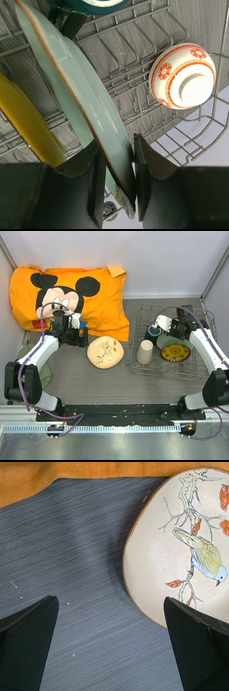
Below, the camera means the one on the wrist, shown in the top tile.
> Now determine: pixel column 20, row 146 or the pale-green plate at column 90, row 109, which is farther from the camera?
pixel column 20, row 146
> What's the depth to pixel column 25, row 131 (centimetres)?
12.5
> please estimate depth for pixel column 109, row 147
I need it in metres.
0.096
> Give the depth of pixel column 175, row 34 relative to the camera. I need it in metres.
0.299
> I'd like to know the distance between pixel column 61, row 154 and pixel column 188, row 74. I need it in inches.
8.1
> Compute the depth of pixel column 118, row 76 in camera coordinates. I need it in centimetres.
29.1
